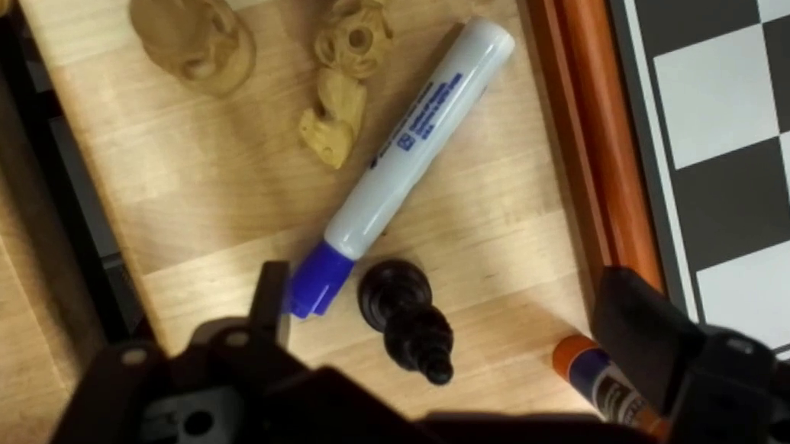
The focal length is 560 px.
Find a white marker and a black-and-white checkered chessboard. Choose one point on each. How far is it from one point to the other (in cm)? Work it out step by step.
White marker: at (479, 53), depth ≈ 18.3 cm
Black-and-white checkered chessboard: at (720, 11), depth ≈ 18.8 cm
Offset across the image ≈ 8.3 cm
Depth offset = 18.8 - 18.3 = 0.5 cm
Total distance = √(offset across the image² + depth offset²) = √(8.3² + 0.5²) = 8.3 cm
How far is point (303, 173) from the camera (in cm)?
20.5
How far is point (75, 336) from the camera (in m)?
0.220
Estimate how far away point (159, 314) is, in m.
0.212
